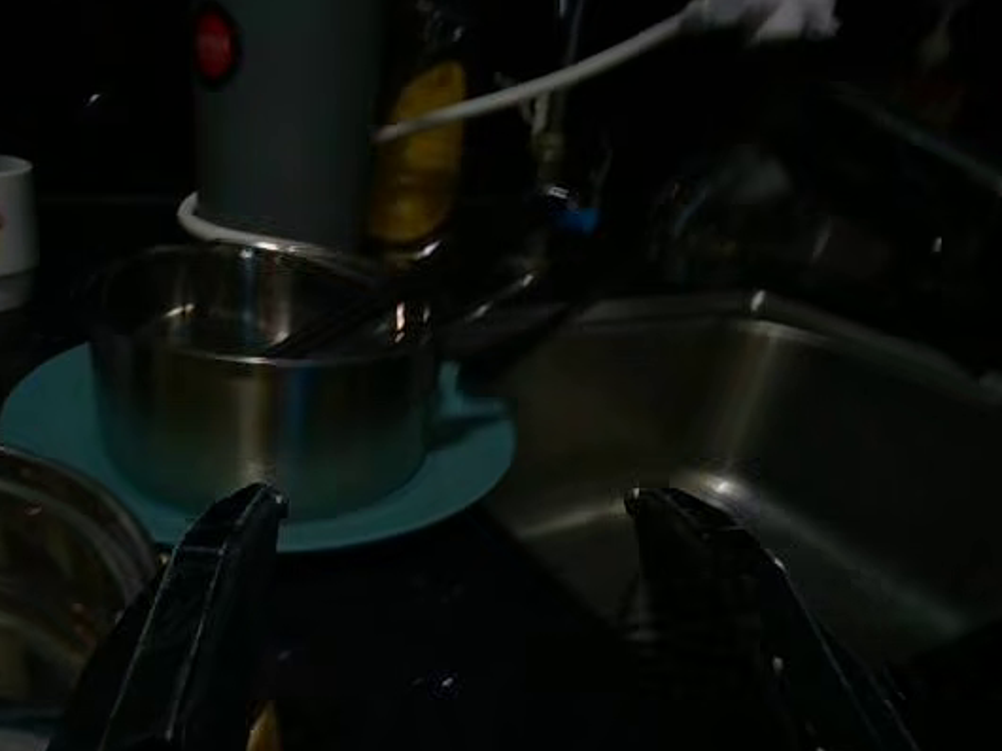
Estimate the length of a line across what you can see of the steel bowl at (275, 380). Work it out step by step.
Actual span ~ 13.0 cm
Endpoints: (95, 368), (429, 392)
Span in pixels = sqrt((429 - 95)**2 + (392 - 368)**2) = 335 px
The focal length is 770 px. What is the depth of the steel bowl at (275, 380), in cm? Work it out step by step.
Depth = focal length * actual span / span in pixels = 770 * 13.0 / 335 = 29.9 cm
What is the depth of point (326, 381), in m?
0.274
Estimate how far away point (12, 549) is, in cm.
20.7
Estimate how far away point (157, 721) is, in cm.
6.7
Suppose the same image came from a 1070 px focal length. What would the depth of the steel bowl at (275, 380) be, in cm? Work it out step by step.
Depth = focal length * actual span / span in pixels = 1070 * 13.0 / 335 = 41.5 cm
